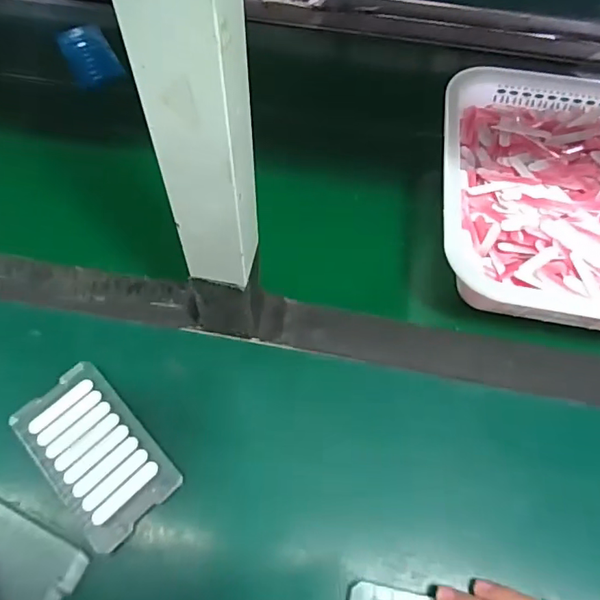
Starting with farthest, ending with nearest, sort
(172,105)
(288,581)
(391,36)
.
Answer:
(391,36), (288,581), (172,105)

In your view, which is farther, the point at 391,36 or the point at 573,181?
the point at 391,36

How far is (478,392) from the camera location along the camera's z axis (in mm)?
443

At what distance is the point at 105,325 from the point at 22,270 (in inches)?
3.85

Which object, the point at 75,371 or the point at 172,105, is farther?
the point at 75,371

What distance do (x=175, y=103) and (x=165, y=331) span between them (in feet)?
0.860

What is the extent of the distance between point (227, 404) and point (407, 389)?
0.155 metres

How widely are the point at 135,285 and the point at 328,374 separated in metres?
0.189

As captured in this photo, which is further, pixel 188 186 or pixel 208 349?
pixel 208 349

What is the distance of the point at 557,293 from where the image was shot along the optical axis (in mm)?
413

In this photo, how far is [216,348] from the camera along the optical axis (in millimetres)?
457

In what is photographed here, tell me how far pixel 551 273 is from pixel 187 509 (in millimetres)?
333

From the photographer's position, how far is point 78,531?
1.238 feet

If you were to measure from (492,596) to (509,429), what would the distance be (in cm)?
11.9

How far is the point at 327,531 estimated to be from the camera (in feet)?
1.323

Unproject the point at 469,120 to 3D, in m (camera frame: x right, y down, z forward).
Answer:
(0.172, -0.184, 0.505)

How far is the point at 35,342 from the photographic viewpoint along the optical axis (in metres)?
0.446

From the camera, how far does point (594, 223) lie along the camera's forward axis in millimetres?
430

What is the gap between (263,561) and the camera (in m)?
0.387

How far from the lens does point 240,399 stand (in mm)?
454

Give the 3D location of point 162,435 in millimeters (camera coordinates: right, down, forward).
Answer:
(-105, 100, 417)

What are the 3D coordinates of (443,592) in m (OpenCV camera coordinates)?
(0.092, 0.182, 0.358)

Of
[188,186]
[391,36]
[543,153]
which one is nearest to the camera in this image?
[188,186]
